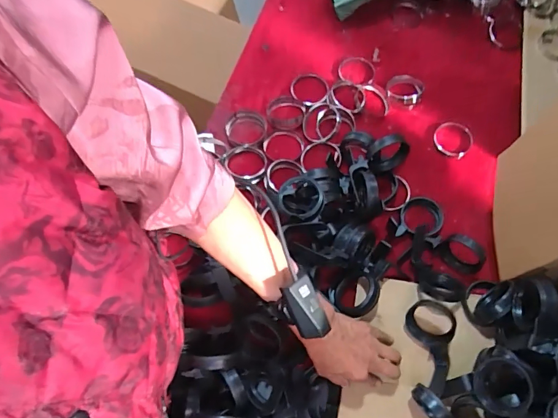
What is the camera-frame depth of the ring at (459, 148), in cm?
76.2
